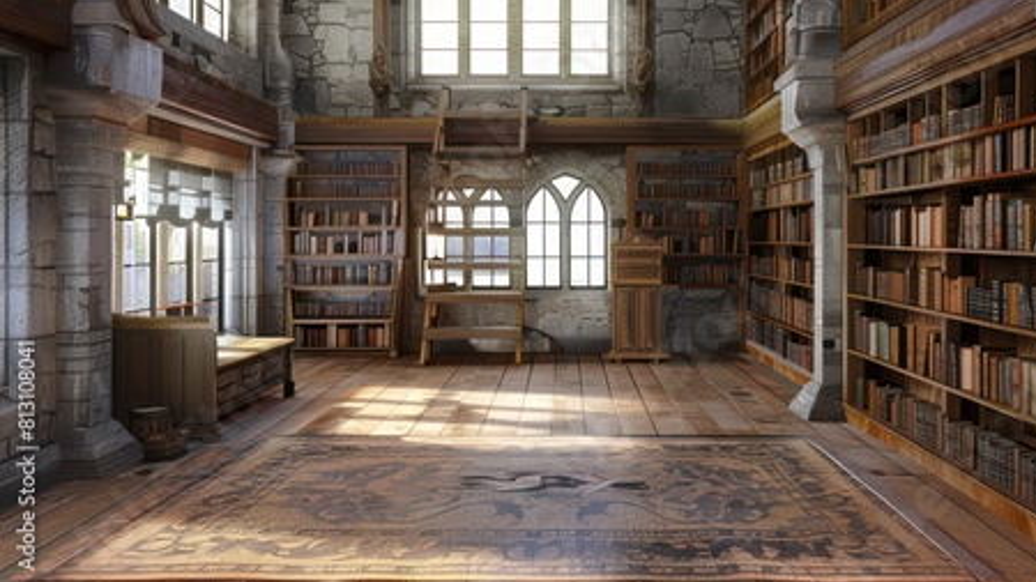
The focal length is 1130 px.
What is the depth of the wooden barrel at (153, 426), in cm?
648.2
